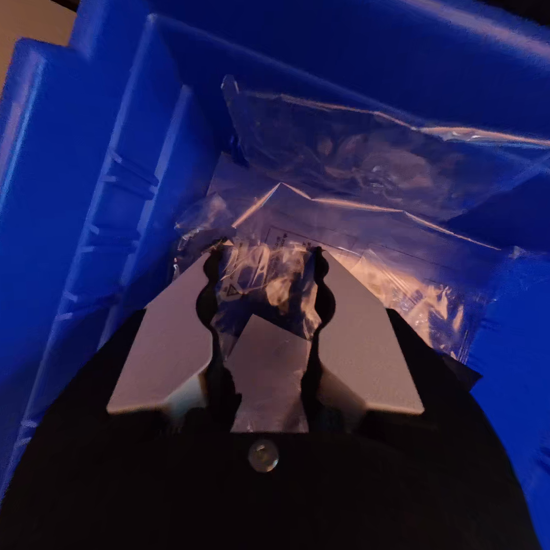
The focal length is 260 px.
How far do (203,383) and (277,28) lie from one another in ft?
0.308

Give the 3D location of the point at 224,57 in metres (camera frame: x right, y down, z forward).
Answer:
(-0.016, -0.068, 0.081)

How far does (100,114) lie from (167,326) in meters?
0.064

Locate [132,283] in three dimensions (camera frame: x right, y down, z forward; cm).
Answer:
(-6.5, 0.4, 11.4)

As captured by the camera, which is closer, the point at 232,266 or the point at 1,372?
the point at 1,372

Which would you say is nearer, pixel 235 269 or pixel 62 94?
pixel 62 94

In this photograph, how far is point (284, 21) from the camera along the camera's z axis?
2.50 inches

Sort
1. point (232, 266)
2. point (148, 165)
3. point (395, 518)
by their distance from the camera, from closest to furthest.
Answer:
point (395, 518) < point (148, 165) < point (232, 266)

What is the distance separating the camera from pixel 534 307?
137mm

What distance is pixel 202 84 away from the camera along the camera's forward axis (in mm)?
96

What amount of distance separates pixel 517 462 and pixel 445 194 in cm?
12.8

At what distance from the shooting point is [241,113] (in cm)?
10.1

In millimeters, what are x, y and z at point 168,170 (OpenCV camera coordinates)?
(-45, -44, 107)

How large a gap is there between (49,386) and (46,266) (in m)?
0.048

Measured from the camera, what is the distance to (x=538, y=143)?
73mm

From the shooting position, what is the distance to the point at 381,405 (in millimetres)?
63

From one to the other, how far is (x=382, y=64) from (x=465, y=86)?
0.020 m

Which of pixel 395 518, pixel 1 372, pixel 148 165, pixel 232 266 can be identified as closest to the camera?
pixel 395 518

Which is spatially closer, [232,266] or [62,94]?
[62,94]

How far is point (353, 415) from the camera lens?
66mm

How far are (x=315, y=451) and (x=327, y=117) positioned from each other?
9.7 centimetres

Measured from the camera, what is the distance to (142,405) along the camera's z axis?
2.36 inches

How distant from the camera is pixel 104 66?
6.6 centimetres
